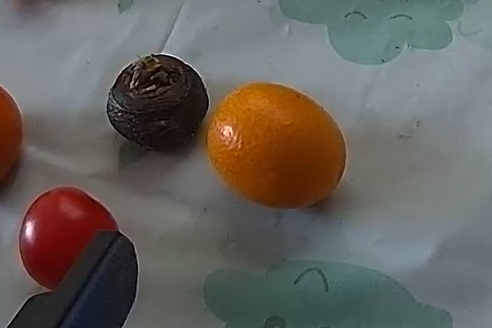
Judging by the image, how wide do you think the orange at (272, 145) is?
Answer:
~4.0 cm
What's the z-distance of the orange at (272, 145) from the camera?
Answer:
~14.8 cm
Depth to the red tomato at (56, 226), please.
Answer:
~14.1 cm
